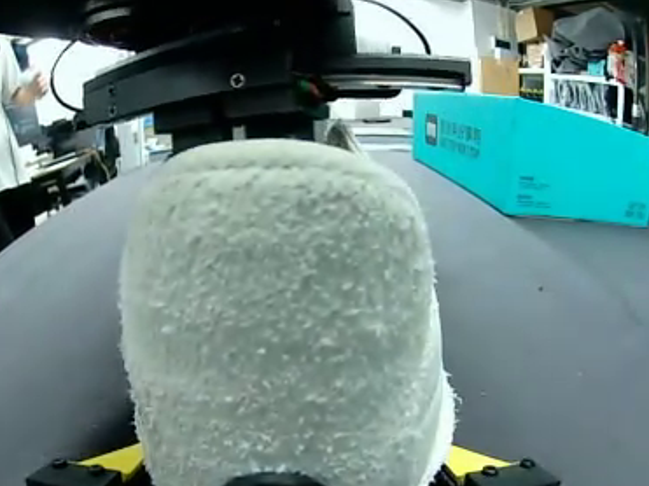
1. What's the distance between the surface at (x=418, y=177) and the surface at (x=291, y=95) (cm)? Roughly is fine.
50 centimetres
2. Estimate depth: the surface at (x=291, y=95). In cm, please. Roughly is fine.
10 centimetres
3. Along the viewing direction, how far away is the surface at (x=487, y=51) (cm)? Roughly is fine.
419 centimetres
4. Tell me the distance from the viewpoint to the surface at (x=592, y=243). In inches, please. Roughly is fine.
13 inches
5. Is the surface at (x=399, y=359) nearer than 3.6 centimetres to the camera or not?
no
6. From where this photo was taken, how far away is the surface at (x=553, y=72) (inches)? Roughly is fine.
120 inches
